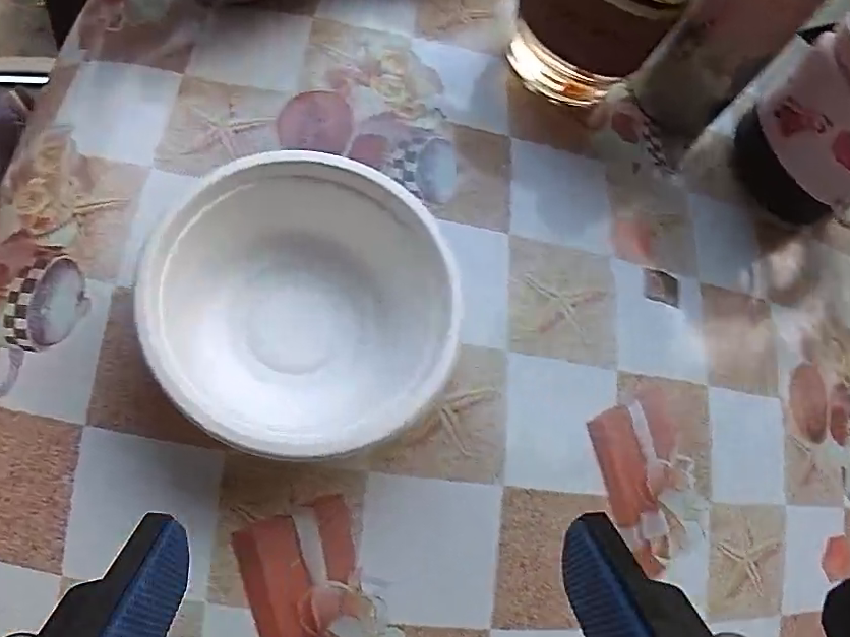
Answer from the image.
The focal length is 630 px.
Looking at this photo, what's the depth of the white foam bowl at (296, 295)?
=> Maybe 0.280 m.
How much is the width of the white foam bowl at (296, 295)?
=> About 0.125 m.
